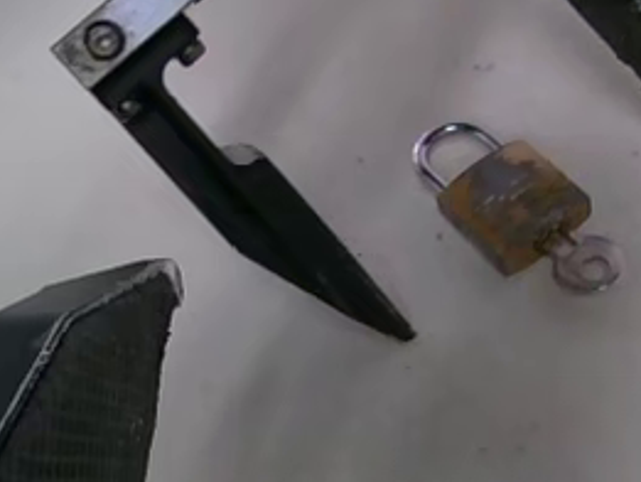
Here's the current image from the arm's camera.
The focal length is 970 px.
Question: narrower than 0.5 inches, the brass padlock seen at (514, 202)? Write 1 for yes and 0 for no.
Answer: 0

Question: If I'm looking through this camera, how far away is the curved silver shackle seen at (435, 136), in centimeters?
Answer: 21.6 centimeters

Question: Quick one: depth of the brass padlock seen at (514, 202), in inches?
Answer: 7.7 inches

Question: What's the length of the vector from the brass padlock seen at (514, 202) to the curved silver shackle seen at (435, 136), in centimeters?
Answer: 2.9 centimeters

